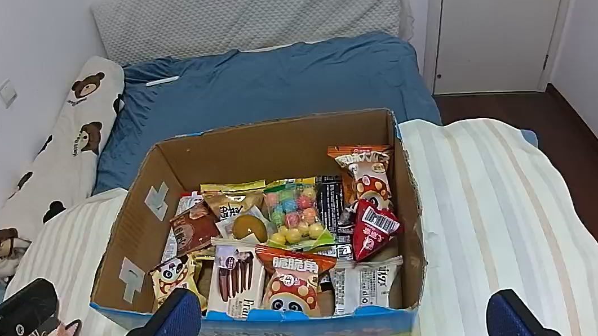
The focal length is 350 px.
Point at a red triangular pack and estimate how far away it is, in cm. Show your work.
Position in the image: (373, 230)
Edge pixels: (353, 229), (397, 235)
Apparent span = √((397 − 353)² + (235 − 229)²) = 44 px
True span ≈ 4.6 cm
Depth = focal length × true span / apparent span = 350 × 4.6 / 44 = 36.6 cm
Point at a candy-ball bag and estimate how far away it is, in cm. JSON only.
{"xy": [297, 211], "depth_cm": 36.7}
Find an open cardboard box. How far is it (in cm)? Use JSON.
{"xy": [130, 214], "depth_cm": 37.6}
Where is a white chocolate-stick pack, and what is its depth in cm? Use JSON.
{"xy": [231, 279], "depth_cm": 34.5}
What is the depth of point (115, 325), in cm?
35.7
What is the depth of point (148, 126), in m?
1.222
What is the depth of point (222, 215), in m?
0.403
